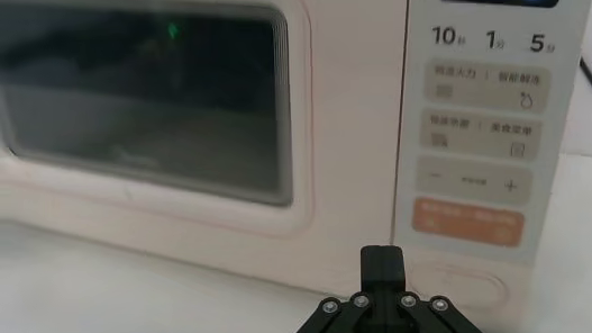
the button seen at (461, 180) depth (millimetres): 238
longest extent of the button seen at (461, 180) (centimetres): 5.9
